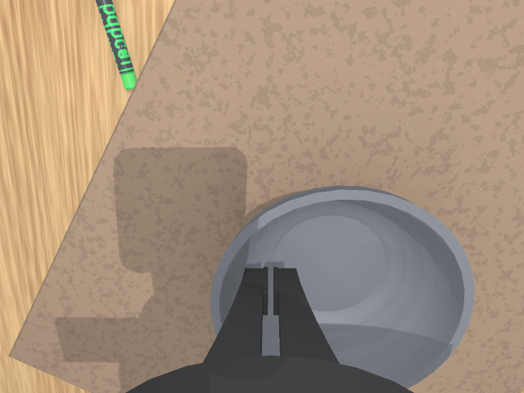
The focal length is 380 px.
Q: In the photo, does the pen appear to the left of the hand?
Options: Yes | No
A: Yes
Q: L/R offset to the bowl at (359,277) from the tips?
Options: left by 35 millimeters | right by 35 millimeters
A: right by 35 millimeters
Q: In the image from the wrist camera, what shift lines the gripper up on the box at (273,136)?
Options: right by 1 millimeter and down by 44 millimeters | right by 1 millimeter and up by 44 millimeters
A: right by 1 millimeter and up by 44 millimeters
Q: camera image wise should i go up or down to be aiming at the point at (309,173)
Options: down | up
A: up
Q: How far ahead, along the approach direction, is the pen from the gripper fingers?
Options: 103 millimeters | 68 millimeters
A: 103 millimeters
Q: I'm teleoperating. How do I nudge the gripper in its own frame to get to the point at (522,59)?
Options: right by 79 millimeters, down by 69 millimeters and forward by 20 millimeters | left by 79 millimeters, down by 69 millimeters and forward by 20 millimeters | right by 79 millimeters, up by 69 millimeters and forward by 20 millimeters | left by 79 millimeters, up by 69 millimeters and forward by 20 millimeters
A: right by 79 millimeters, up by 69 millimeters and forward by 20 millimeters
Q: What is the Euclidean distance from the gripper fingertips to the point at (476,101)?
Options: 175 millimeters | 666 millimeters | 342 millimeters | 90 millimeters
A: 90 millimeters
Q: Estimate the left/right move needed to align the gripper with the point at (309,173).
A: right by 14 millimeters
